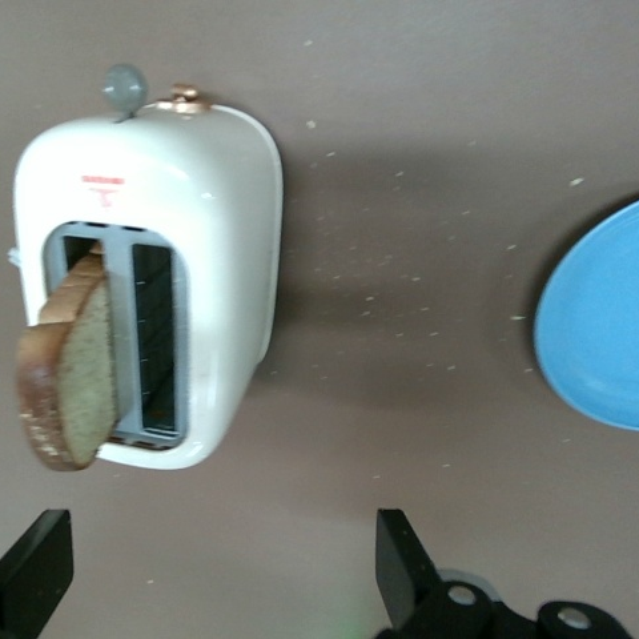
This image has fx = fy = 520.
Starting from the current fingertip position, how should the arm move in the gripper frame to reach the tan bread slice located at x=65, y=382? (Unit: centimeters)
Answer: In gripper coordinates, the offset from the fingertips to the tan bread slice located at x=65, y=382 is 8.7 centimetres left, 2.5 centimetres up and 9.7 centimetres forward.
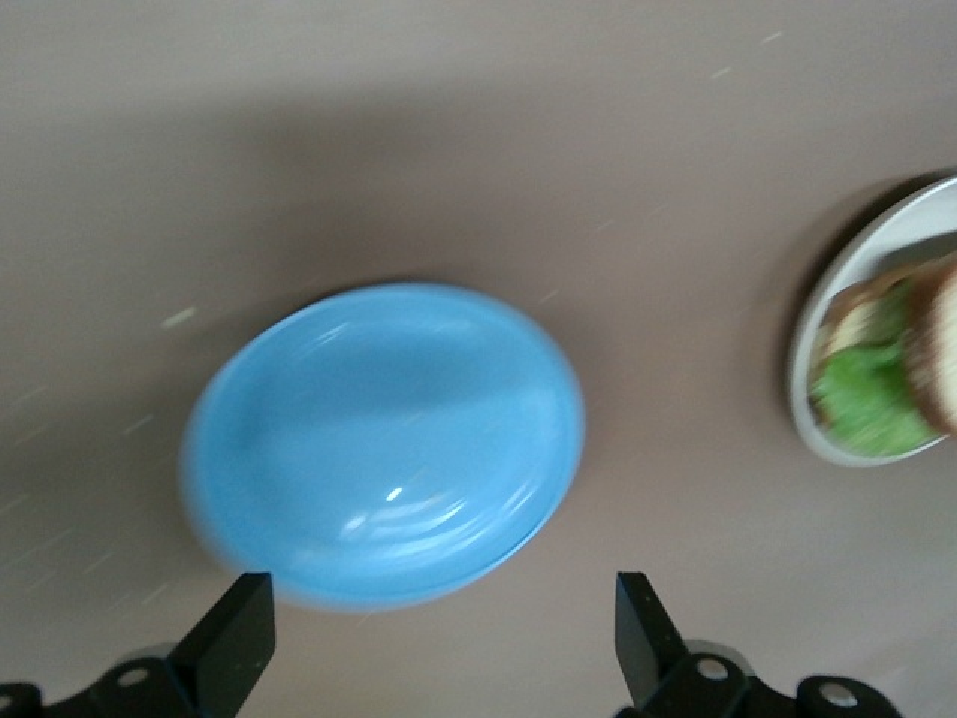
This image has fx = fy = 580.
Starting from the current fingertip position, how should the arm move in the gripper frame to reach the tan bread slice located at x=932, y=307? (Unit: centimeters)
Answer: In gripper coordinates, the offset from the fingertips to the tan bread slice located at x=932, y=307 is 27.6 centimetres right, 8.1 centimetres up and 18.4 centimetres forward.
